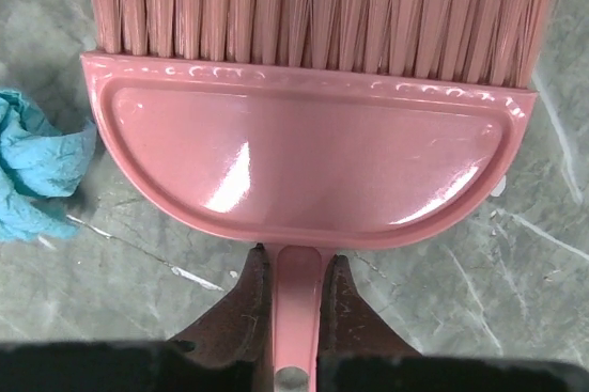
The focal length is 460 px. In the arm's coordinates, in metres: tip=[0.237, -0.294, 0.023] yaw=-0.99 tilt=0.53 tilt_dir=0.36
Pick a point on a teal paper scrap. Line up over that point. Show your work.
Teal paper scrap: pixel (3, 162)
Spot straight below the gripper: (305, 245)
Offset right in the picture ≈ -0.079 m
Offset up in the picture ≈ 0.039 m
Picture right, in the arm's axes = (cos(yaw), sin(yaw)) = (cos(-0.99), sin(-0.99)) = (0.549, -0.836)
Picture up, in the arm's axes = (-sin(yaw), cos(yaw)) = (0.836, 0.549)
Move = offset right × picture right + offset up × picture up = -0.079 × (0.549, -0.836) + 0.039 × (0.836, 0.549) = (-0.011, 0.087) m
Goal = tip + move = (0.237, -0.294) + (-0.011, 0.087) = (0.226, -0.207) m
Length of the move = √((-0.011)² + 0.087²) = 0.088 m
Lined up before the move (within 0.02 m)? 0.088 ≥ 0.02, so no
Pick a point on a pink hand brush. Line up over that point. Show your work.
Pink hand brush: pixel (303, 152)
Spot straight below the gripper: (305, 245)
Offset right in the picture ≈ -0.001 m
Offset up in the picture ≈ 0.038 m
Picture right, in the arm's axes = (cos(yaw), sin(yaw)) = (cos(-0.99), sin(-0.99)) = (0.549, -0.836)
Picture up, in the arm's axes = (-sin(yaw), cos(yaw)) = (0.836, 0.549)
Move = offset right × picture right + offset up × picture up = -0.001 × (0.549, -0.836) + 0.038 × (0.836, 0.549) = (0.031, 0.022) m
Goal = tip + move = (0.237, -0.294) + (0.031, 0.022) = (0.268, -0.272) m
Length of the move = √(0.031² + 0.022²) = 0.038 m
Lined up before the move (within 0.02 m)? 0.038 ≥ 0.02, so no
